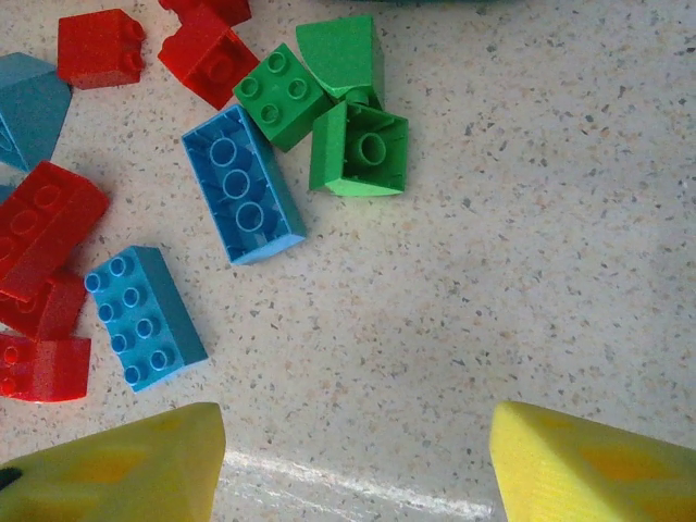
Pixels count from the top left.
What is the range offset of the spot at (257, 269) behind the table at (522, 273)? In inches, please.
roughly 1 inch
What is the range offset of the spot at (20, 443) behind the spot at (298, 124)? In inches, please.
roughly 2 inches
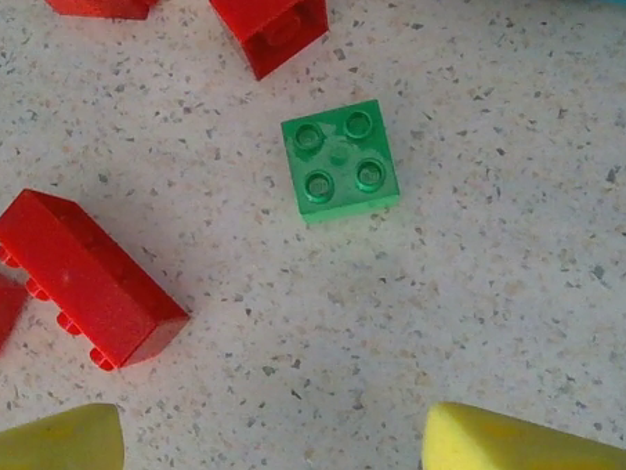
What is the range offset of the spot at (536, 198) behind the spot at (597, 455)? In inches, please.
roughly 4 inches
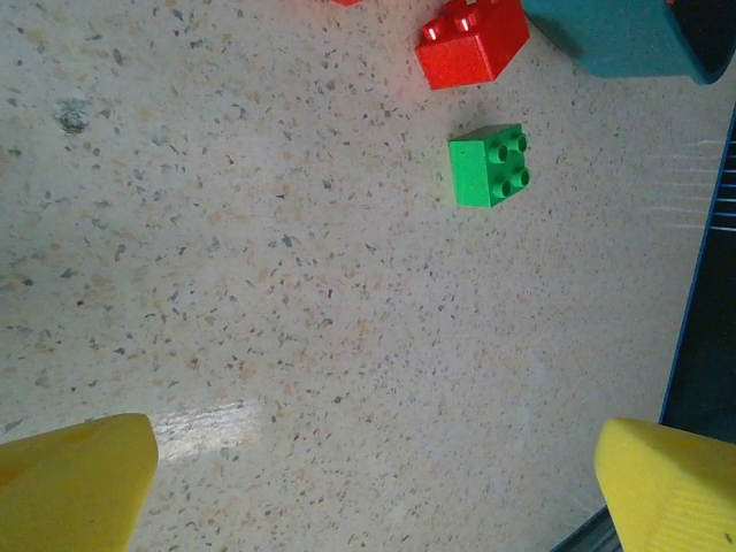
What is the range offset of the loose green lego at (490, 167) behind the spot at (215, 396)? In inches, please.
roughly 2 inches
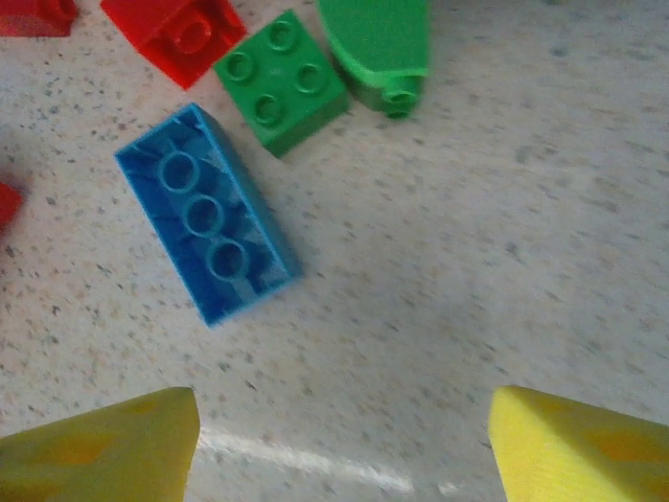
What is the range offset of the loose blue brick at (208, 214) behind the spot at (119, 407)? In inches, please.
roughly 2 inches
